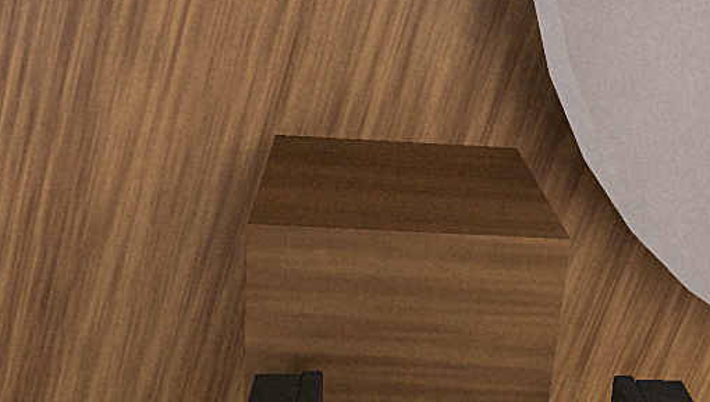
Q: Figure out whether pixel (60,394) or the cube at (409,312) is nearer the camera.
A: the cube at (409,312)
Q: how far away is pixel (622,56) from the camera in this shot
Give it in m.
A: 0.124 metres
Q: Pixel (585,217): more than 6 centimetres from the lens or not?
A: yes
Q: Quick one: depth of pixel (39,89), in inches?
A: 5.7 inches
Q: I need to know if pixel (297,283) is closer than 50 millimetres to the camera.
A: no
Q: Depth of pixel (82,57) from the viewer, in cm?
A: 14.3 centimetres
